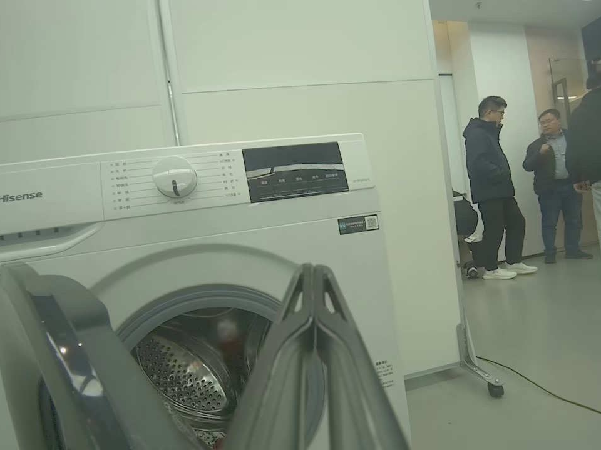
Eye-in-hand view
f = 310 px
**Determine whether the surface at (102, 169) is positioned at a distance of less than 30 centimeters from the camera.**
no

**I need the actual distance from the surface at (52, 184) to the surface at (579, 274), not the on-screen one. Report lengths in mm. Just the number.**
2909

